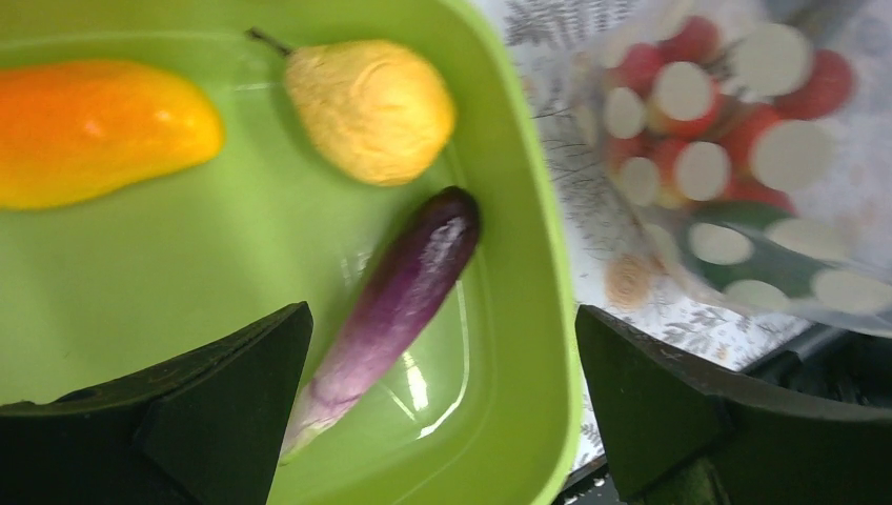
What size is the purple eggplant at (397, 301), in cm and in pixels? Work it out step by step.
Real span ≈ 15.5 cm
Edge pixels: (311, 440), (466, 192)
Span in pixels = √((466 − 311)² + (440 − 192)²) = 292 px
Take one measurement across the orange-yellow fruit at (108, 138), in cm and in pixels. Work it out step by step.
Real span ≈ 5.7 cm
Edge pixels: (97, 59), (115, 189)
Span in pixels = √((115 − 97)² + (189 − 59)²) = 131 px
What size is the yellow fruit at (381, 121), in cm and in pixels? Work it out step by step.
Real span ≈ 7.2 cm
Edge pixels: (344, 42), (410, 180)
Span in pixels = √((410 − 344)² + (180 − 42)²) = 153 px
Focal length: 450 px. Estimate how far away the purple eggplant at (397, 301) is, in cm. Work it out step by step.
Depth = focal length × real span / span in pixels = 450 × 15.5 / 292 = 23.9 cm
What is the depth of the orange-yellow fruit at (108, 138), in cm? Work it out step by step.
Depth = focal length × real span / span in pixels = 450 × 5.7 / 131 = 19.6 cm
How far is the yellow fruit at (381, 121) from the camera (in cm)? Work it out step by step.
Depth = focal length × real span / span in pixels = 450 × 7.2 / 153 = 21.2 cm
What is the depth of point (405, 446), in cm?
27.4
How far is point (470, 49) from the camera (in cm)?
22.5
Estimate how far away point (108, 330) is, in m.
0.228
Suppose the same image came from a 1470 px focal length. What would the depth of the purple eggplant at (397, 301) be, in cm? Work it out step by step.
Depth = focal length × real span / span in pixels = 1470 × 15.5 / 292 = 78.0 cm
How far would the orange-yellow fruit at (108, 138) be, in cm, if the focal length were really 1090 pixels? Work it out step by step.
Depth = focal length × real span / span in pixels = 1090 × 5.7 / 131 = 47.4 cm
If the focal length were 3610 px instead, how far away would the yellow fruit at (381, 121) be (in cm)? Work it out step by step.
Depth = focal length × real span / span in pixels = 3610 × 7.2 / 153 = 169.9 cm
